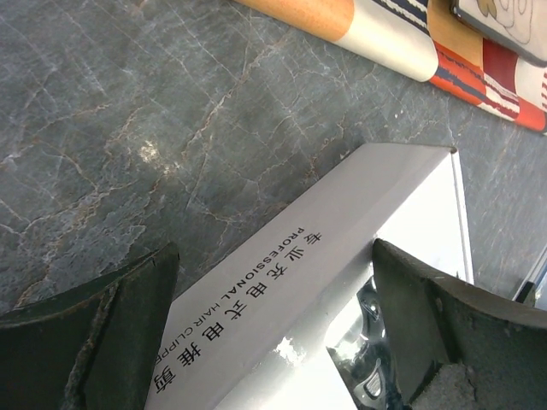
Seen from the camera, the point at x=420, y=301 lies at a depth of 10 centimeters.
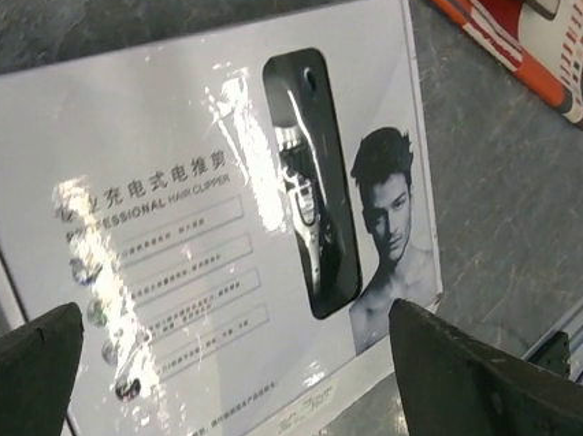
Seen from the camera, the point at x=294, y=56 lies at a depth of 28 centimeters.
